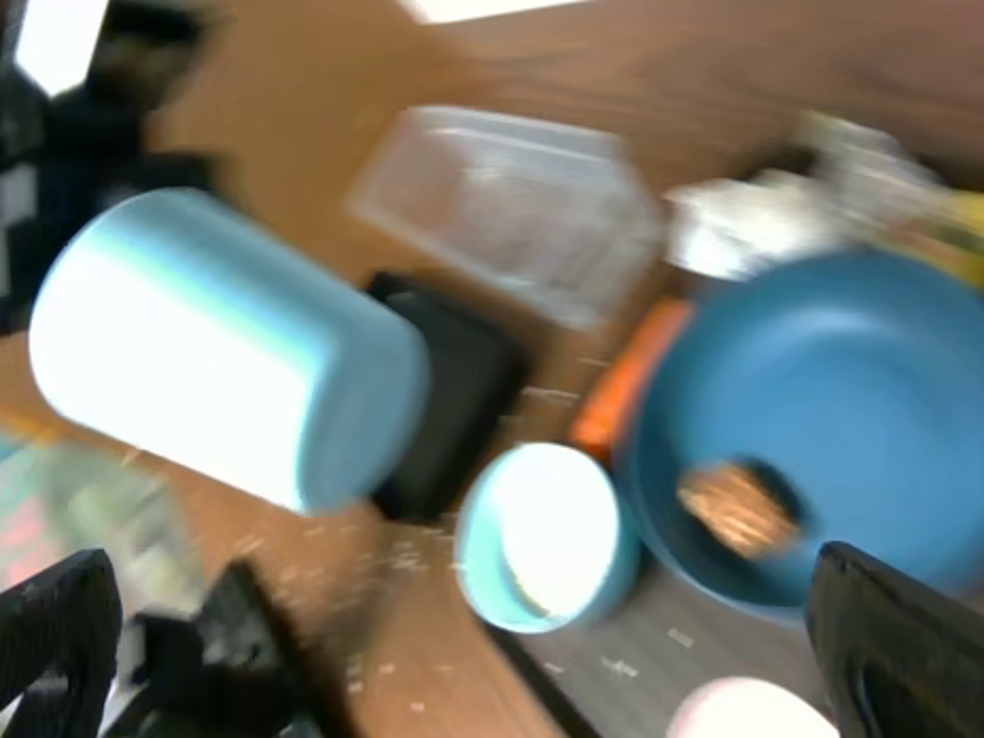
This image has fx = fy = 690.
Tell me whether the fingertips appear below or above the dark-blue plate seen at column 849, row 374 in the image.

below

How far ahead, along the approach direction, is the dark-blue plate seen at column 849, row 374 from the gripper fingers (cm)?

about 27.8 centimeters

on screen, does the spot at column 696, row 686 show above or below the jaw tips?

below

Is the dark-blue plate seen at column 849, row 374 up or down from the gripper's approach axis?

down

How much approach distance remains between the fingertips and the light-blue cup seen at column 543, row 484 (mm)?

about 315 millimeters

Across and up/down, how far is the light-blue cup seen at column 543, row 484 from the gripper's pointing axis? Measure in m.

right by 0.049 meters, down by 0.203 meters

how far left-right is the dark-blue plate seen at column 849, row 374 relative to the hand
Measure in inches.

right by 8.4 inches

